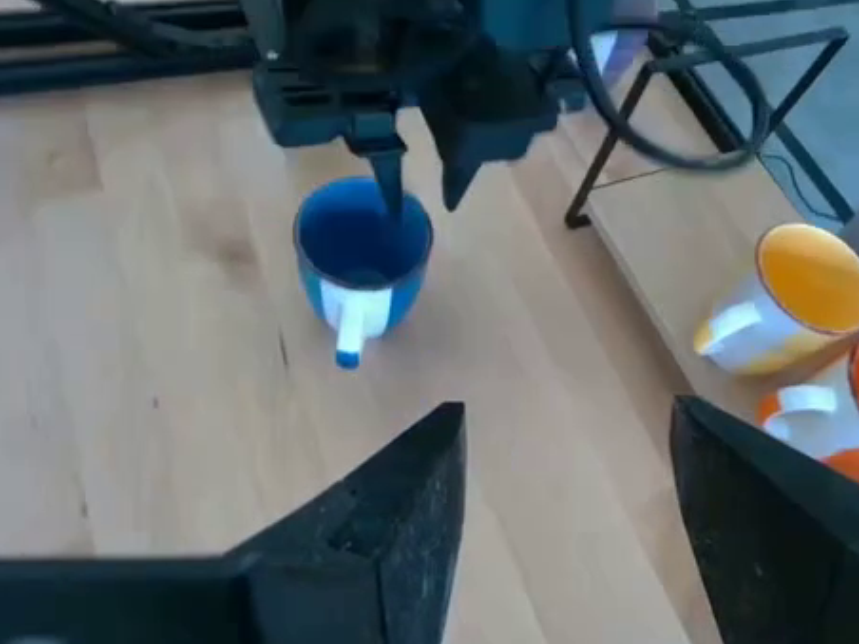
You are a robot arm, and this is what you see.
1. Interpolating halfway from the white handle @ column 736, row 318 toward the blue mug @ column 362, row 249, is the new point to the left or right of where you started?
left
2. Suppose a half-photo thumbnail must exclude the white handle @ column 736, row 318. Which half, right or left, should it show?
left
